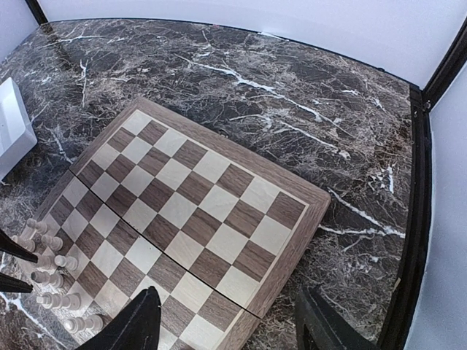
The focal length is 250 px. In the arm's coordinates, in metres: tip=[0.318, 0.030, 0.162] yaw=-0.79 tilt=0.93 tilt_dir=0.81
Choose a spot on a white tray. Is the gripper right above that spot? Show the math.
White tray: pixel (18, 138)
Spot straight below the gripper: (233, 299)
Offset right in the image ~ -0.349 m
Offset up in the image ~ 0.199 m
Image right, in the arm's axes = (cos(yaw), sin(yaw)) = (cos(-0.79), sin(-0.79)) = (0.704, -0.710)
Image up, in the arm's axes = (-sin(yaw), cos(yaw)) = (0.710, 0.704)
Move = offset right * image right + offset up * image up = -0.349 * (0.704, -0.710) + 0.199 * (0.710, 0.704) = (-0.104, 0.388) m
New position = tip + move = (0.318, 0.030) + (-0.104, 0.388) = (0.214, 0.418) m
Distance to move = sqrt((-0.104)**2 + 0.388**2) = 0.402 m
Lined up (within 0.02 m)? 0.402 >= 0.02, so no
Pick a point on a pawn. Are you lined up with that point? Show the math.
Pawn: pixel (75, 324)
Spot straight below the gripper: (233, 299)
Offset right in the image ~ -0.133 m
Offset up in the image ~ -0.036 m
Image right, in the arm's axes = (cos(yaw), sin(yaw)) = (cos(-0.79), sin(-0.79)) = (0.704, -0.710)
Image up, in the arm's axes = (-sin(yaw), cos(yaw)) = (0.710, 0.704)
Move = offset right * image right + offset up * image up = -0.133 * (0.704, -0.710) + (-0.036) * (0.710, 0.704) = (-0.119, 0.069) m
New position = tip + move = (0.318, 0.030) + (-0.119, 0.069) = (0.199, 0.099) m
Distance to move = sqrt((-0.119)**2 + 0.069**2) = 0.138 m
Lined up (within 0.02 m)? 0.138 >= 0.02, so no
